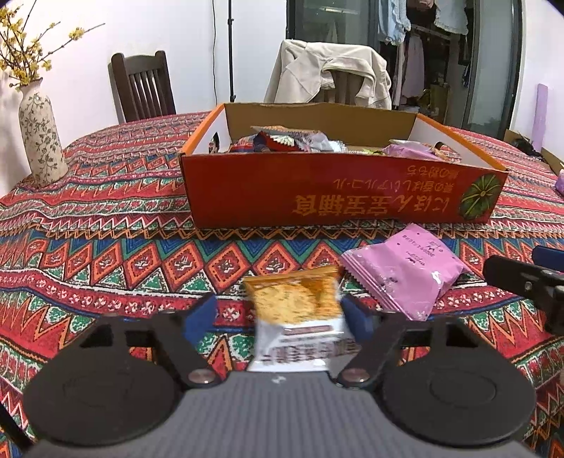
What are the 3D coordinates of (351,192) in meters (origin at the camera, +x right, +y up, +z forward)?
(0.058, 0.035, 0.209)

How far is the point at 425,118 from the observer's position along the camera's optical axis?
0.353m

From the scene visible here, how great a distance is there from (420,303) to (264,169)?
14.4cm

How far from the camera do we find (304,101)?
1056 mm

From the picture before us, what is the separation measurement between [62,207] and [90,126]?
0.482 m

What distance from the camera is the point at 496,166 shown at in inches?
8.49

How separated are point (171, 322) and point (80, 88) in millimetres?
771

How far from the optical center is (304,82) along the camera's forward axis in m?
1.022

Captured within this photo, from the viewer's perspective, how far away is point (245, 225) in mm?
227

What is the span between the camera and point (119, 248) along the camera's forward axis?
20.5 cm

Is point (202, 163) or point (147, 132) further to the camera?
point (147, 132)

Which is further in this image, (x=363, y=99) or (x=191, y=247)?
(x=363, y=99)

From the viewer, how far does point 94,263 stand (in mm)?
189

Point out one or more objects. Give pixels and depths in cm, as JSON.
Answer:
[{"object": "table", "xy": [106, 218], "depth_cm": 24.3}, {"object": "box", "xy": [338, 190], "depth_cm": 20.7}]

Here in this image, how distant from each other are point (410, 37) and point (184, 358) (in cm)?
362.4

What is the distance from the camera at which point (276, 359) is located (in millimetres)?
118

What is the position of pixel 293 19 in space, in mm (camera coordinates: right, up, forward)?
(96, 1555, 1429)

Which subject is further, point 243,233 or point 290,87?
point 290,87
